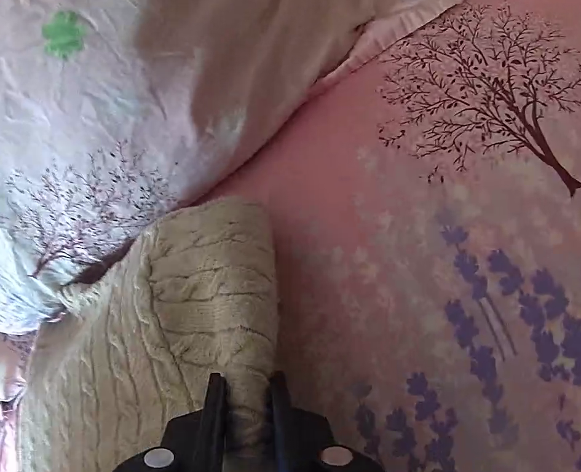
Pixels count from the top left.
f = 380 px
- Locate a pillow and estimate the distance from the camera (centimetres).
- (34, 75), 14.0 centimeters
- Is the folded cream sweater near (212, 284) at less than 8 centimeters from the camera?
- Nope
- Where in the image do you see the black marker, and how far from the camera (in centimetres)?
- Black marker not visible
